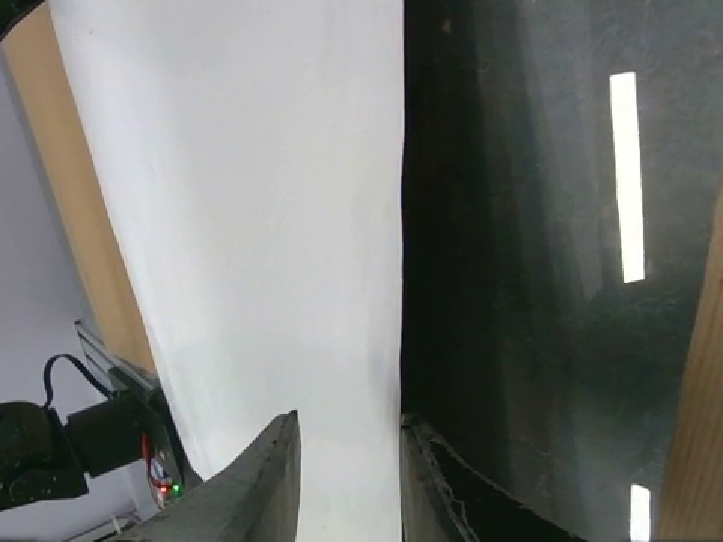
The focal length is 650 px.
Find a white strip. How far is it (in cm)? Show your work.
Position in the image: (627, 146)
Opposite edges: (622, 74), (635, 280)
Size in pixels = √((635 - 622)² + (280 - 74)²) = 206 px
Actual size ≈ 3.7 cm
Depth = focal length · actual size / size in pixels = 650 · 3.7 / 206 = 11.7 cm
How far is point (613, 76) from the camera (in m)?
0.115
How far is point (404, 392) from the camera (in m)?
0.211
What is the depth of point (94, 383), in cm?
80.2
